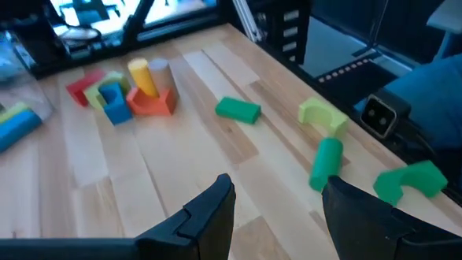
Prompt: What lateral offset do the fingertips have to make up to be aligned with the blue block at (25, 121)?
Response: Close to 33.9 centimeters to the left.

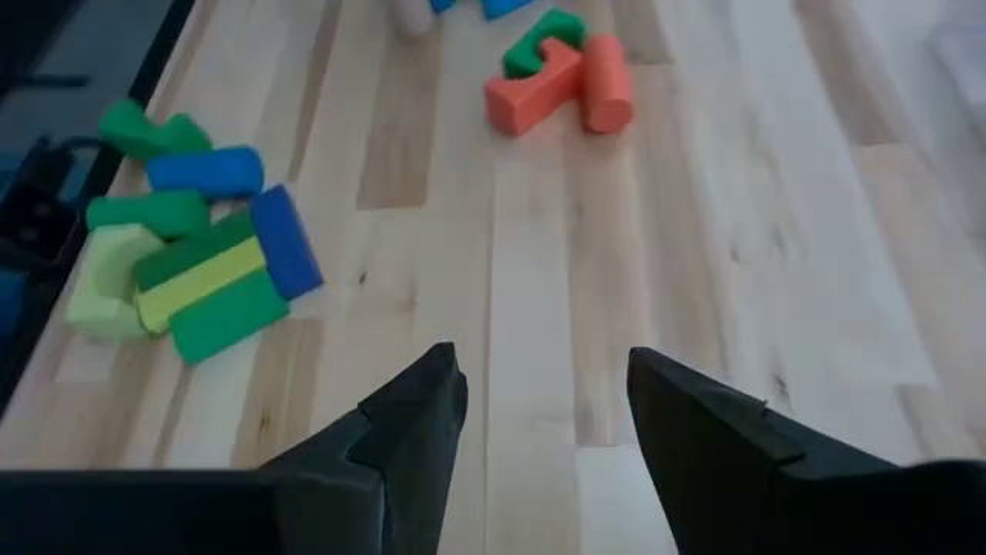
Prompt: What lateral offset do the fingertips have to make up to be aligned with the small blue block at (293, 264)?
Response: Close to 13.1 centimeters to the left.

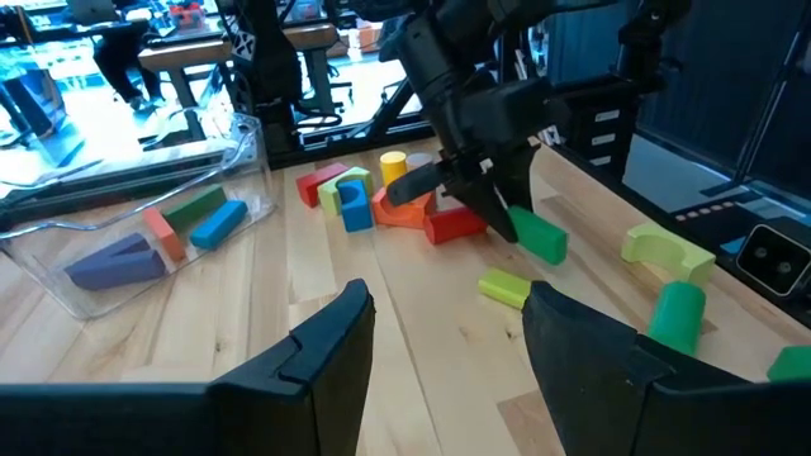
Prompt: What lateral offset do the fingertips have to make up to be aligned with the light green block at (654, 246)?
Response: Close to 19.7 centimeters to the right.

